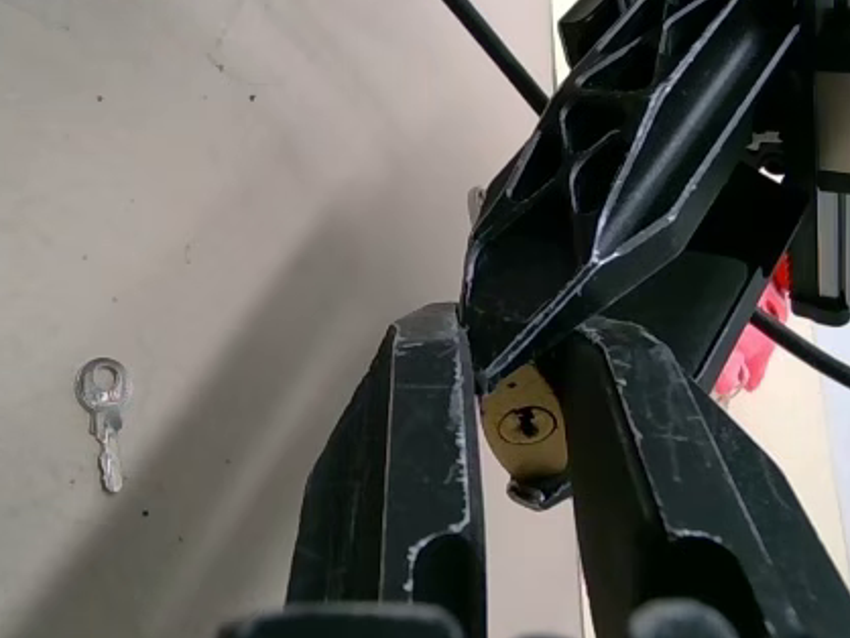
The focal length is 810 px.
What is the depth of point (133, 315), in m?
0.17
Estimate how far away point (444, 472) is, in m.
0.07
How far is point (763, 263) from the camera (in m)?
0.14
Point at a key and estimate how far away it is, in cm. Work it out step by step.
Pixel: (106, 413)
Endpoints: (103, 358), (103, 488)
Size in the image = 488 − 358 = 130 px
Physical size ≈ 2.6 cm
Depth = focal length × physical size ÷ size in the image = 810 × 2.6 ÷ 130 = 16.2 cm
